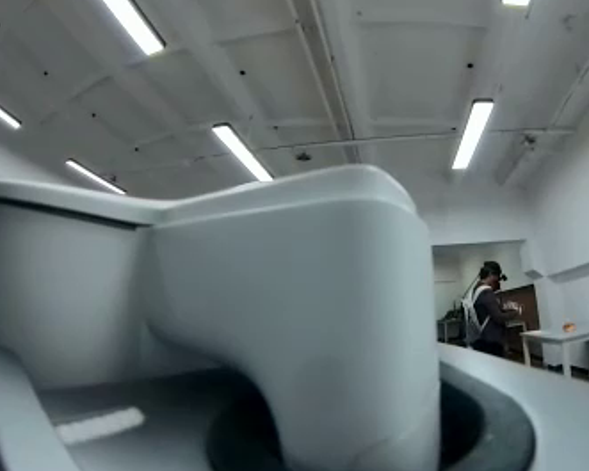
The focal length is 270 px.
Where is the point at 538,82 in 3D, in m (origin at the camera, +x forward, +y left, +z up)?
(1.569, -2.193, 1.447)

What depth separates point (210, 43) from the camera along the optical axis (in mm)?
2268

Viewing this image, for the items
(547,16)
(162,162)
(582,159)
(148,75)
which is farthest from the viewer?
(162,162)

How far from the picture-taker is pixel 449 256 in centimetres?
594.1

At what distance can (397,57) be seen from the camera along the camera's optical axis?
6.430 ft

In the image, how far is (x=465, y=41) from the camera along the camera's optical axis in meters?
1.567

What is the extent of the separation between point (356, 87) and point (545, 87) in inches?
75.75

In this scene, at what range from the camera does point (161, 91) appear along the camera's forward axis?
3.111 m

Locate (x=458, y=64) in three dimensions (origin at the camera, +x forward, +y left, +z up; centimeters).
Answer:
(180.8, -138.5, 155.6)

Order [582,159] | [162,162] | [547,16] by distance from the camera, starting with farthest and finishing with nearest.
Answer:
[162,162] → [582,159] → [547,16]

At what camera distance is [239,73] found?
2663mm

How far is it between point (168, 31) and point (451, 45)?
2627 millimetres

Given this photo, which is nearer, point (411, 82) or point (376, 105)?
point (411, 82)

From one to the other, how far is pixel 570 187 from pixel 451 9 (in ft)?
7.916

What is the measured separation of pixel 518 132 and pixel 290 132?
110.28 inches

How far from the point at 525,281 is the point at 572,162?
2599 millimetres

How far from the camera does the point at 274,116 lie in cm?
323.0

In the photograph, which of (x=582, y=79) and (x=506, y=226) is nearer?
(x=582, y=79)

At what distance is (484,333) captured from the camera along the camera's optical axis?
194.6 centimetres

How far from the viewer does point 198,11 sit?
196.0cm

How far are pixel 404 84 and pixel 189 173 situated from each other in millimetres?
4033

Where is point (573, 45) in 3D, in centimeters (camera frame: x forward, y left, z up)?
(107.3, -217.4, 158.4)

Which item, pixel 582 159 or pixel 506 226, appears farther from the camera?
pixel 506 226
